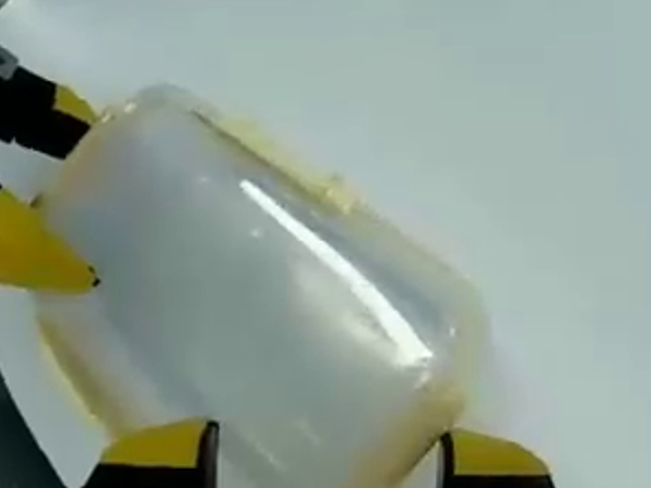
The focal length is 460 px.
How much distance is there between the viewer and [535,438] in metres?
0.17

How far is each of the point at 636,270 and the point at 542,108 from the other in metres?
0.10

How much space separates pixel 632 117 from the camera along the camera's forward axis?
0.20m

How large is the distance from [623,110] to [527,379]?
0.15 metres

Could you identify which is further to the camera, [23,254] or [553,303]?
[553,303]

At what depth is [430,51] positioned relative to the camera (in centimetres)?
24.0

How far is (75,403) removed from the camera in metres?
0.22

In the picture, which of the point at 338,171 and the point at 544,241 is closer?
the point at 544,241

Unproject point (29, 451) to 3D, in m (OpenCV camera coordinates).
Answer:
(-0.194, 0.145, 0.239)

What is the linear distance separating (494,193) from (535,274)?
4.3cm

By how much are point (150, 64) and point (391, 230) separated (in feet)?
0.69

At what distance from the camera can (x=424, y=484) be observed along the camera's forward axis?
175 mm

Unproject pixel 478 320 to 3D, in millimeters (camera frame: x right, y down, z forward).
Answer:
(67, 34, 192)

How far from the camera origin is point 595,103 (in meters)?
0.21

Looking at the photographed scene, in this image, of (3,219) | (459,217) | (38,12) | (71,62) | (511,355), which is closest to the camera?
(3,219)

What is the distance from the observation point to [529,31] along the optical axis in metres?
0.23

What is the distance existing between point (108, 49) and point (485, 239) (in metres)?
0.31

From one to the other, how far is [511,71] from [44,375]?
322 millimetres

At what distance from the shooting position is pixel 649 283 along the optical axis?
17.5 cm

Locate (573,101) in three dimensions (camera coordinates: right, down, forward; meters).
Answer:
(0.132, -0.072, 0.210)

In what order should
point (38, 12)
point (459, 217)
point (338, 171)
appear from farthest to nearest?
1. point (38, 12)
2. point (338, 171)
3. point (459, 217)

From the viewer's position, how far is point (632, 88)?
0.668ft

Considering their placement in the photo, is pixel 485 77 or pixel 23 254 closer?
pixel 23 254
